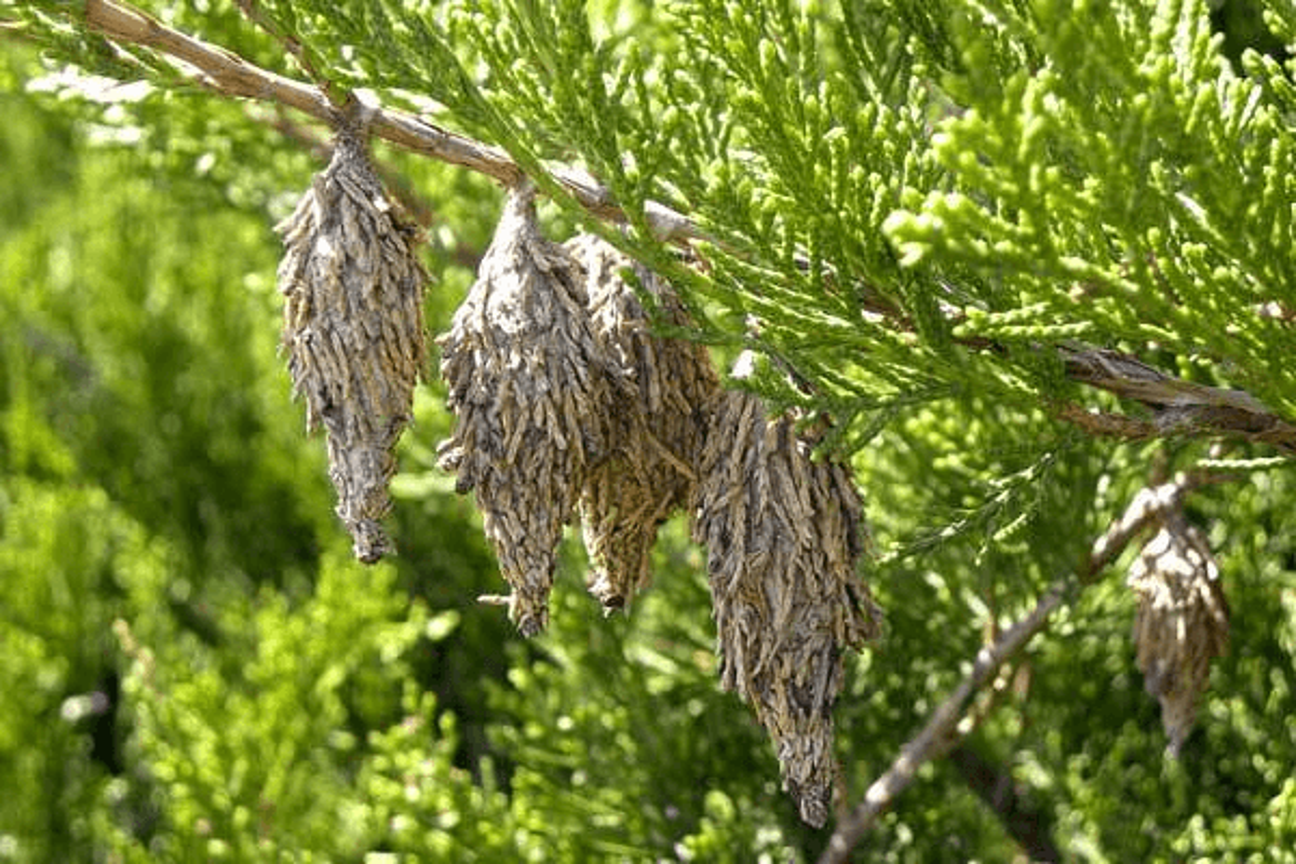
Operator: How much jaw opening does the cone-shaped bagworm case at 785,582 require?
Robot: I'd say 1.5 centimeters.
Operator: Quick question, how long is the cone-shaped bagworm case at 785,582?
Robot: About 4.4 centimeters, I think.
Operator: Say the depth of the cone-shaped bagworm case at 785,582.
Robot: That's 24.0 centimeters.
